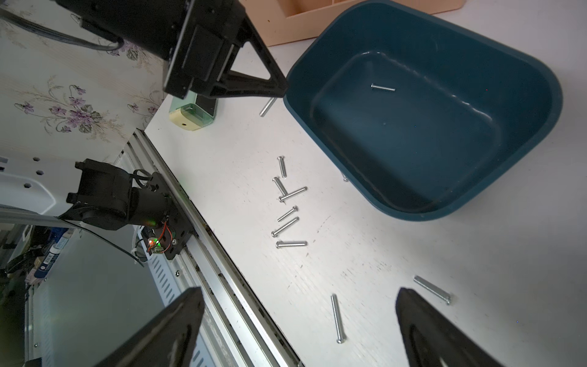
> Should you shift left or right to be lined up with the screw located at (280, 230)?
left
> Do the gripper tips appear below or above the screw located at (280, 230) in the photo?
below
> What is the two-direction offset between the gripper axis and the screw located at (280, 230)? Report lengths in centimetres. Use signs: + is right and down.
(-2.2, 9.9)
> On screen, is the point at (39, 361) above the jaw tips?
no
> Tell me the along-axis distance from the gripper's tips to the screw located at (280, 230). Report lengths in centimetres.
17.0
